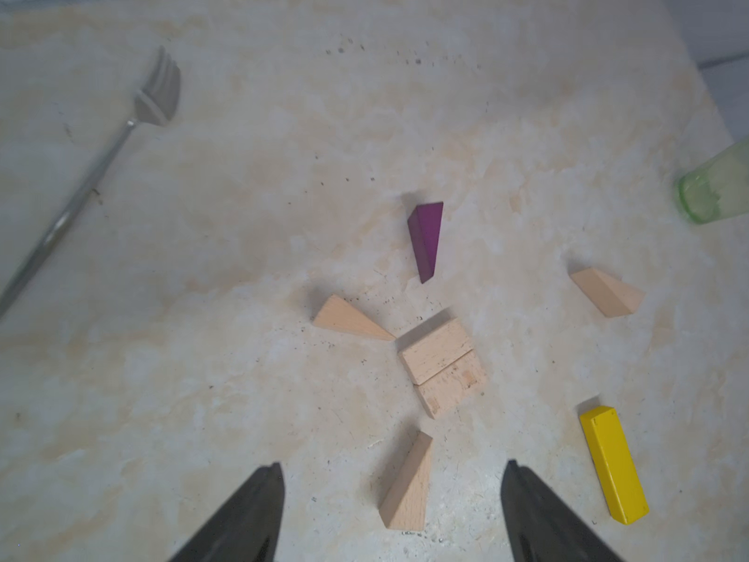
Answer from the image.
forward reach from the jaw tips to the yellow bar at (614,462):
12.2 cm
the purple wedge at (427,238) left/right of gripper:
right
horizontal and vertical gripper correction for the tan wedge at (407,481):
right: 1.9 cm; down: 12.8 cm
range to the tan square at (441,366) from gripper tips:
16.8 cm
the yellow bar at (614,462) L/R of the fingertips:
right
